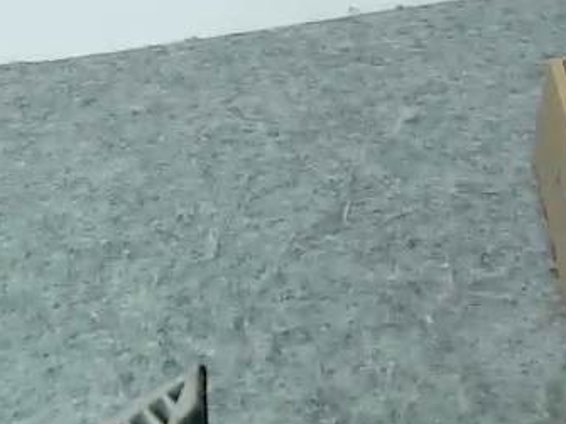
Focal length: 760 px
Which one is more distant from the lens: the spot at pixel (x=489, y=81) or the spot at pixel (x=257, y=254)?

The spot at pixel (x=489, y=81).

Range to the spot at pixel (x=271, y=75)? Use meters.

0.473 m.

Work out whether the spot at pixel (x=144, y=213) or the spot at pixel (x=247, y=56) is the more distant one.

The spot at pixel (x=247, y=56).

